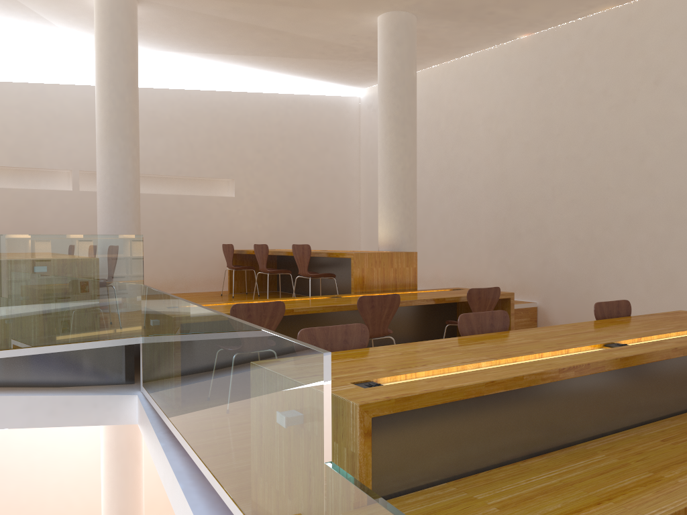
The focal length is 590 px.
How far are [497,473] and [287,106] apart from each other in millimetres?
7916

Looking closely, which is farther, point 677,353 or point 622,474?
point 677,353

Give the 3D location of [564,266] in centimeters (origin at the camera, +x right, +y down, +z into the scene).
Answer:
(244, 10, 657)

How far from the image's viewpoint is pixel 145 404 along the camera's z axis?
14.1 ft

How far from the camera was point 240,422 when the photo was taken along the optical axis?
2397 millimetres

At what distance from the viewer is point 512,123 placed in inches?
282

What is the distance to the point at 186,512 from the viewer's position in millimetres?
3056

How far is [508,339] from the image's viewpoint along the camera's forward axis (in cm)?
292

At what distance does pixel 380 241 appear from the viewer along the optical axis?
21.4 ft

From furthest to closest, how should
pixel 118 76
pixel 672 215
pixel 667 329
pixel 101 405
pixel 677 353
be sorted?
1. pixel 118 76
2. pixel 672 215
3. pixel 101 405
4. pixel 667 329
5. pixel 677 353

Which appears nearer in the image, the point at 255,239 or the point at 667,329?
the point at 667,329

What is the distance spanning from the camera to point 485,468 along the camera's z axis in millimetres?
2078

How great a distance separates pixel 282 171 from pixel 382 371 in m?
7.27

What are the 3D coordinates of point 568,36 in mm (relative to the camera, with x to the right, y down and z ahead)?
(2449, -2405, 6474)

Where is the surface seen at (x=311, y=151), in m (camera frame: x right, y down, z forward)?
(-0.51, -1.68, 9.44)

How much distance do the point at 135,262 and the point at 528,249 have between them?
4508 millimetres

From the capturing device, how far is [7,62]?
729 centimetres

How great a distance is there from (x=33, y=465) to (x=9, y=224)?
9.87ft

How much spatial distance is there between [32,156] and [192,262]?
241cm

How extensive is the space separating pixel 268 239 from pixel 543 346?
22.0 feet

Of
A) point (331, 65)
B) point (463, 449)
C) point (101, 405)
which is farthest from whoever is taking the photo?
point (331, 65)

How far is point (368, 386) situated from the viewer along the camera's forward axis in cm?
201
